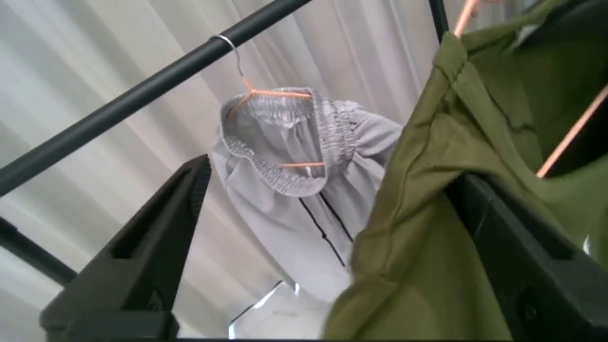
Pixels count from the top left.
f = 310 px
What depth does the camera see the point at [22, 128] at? It's roughly 0.845 m from the lens.
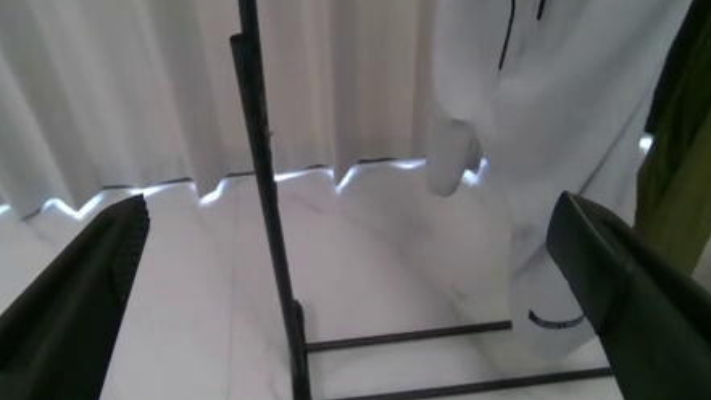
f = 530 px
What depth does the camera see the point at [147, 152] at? It's roughly 1.530 m from the lens.
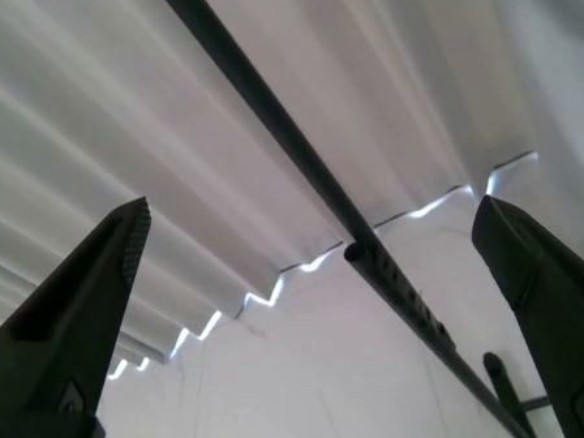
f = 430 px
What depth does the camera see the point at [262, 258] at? It's roughly 1.527 m from the lens.
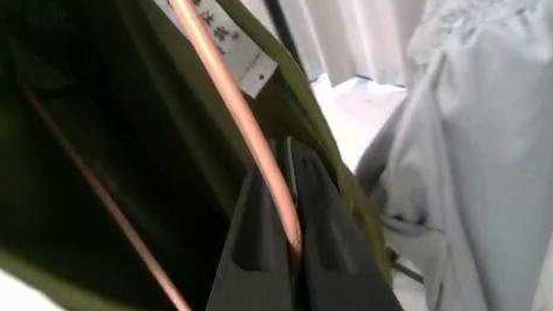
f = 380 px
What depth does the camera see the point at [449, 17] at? It's roughly 0.243 m from the lens.
